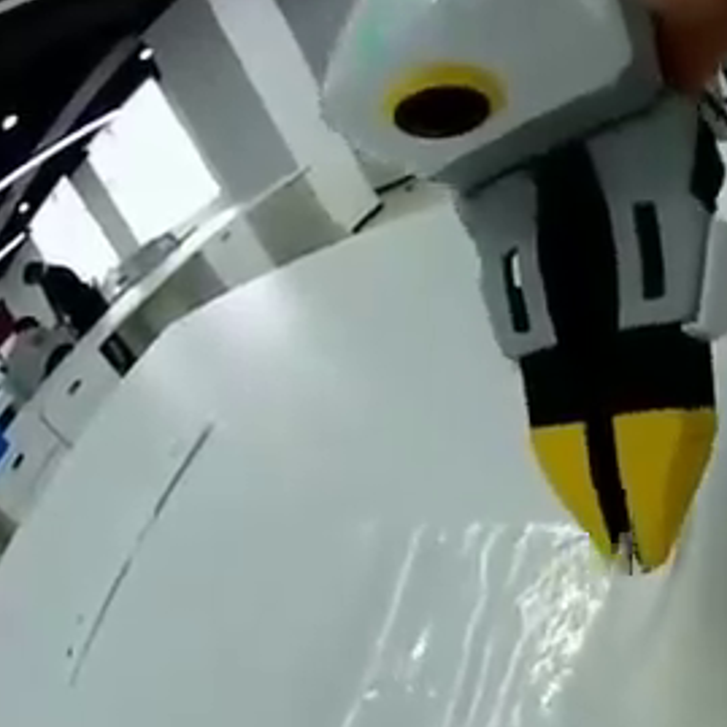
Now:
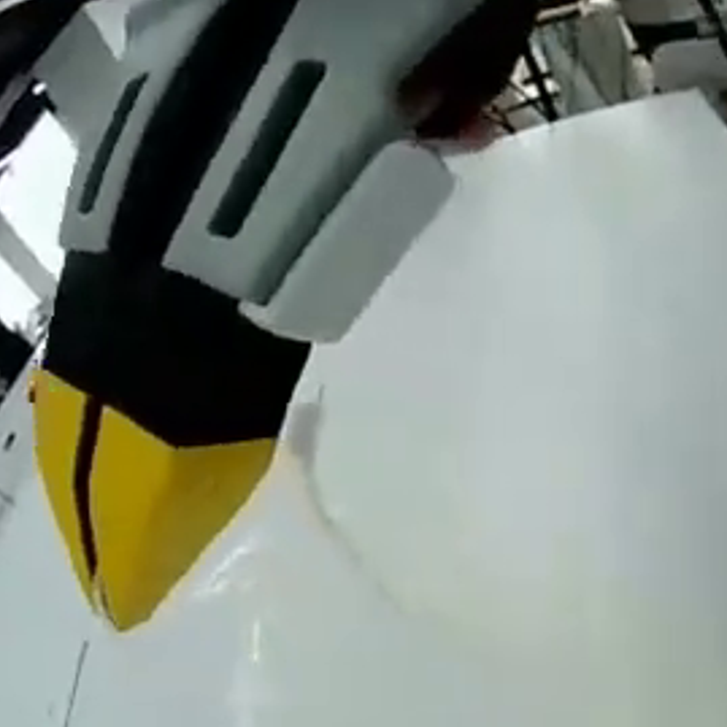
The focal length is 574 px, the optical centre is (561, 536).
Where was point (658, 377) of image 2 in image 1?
hidden
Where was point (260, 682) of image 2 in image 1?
[279, 636]
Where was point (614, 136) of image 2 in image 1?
hidden
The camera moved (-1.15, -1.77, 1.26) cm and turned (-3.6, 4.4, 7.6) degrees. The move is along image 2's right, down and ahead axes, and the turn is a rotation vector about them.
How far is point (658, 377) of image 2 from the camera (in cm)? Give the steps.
Same point in image 1: hidden, so can't triangulate
Depth ≈ 27.6 cm
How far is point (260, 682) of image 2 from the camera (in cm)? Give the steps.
Same point in image 1: (279, 636)
Lens distortion: too large to triangulate
Depth ≈ 26.4 cm
